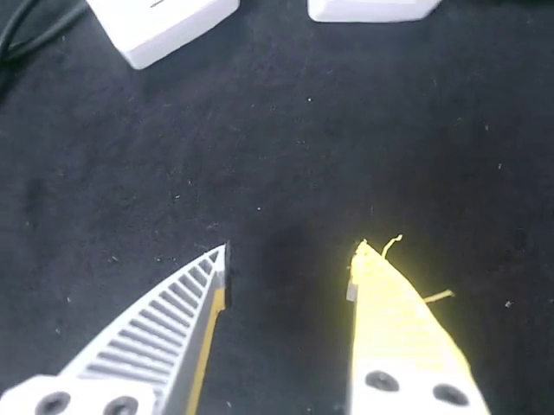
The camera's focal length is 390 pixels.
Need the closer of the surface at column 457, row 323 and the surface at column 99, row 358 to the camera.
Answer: the surface at column 99, row 358
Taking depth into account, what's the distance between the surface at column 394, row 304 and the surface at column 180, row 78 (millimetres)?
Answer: about 119 mm
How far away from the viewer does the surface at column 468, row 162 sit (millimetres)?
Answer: about 162 mm
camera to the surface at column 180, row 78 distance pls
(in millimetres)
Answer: about 161 mm
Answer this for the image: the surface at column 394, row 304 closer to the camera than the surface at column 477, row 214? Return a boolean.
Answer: true
